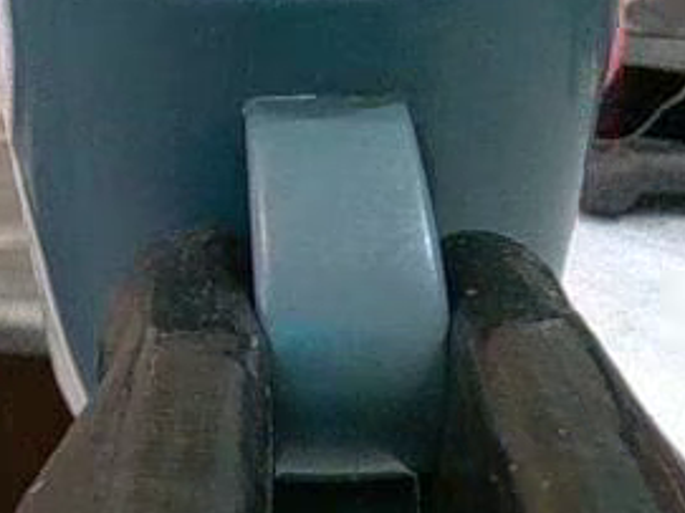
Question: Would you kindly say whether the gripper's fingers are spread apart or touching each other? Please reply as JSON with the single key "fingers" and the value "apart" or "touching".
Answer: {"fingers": "apart"}

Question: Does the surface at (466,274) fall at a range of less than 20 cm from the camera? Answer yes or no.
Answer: Yes.

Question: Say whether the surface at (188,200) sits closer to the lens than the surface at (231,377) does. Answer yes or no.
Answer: No.

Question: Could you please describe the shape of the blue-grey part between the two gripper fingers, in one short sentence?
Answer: It is a wide, curved band, like a mug handle.

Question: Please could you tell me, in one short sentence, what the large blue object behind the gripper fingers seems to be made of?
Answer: It seems to be made of smooth glazed ceramic.

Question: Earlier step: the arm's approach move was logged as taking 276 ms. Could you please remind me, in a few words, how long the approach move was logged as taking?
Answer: 276 ms

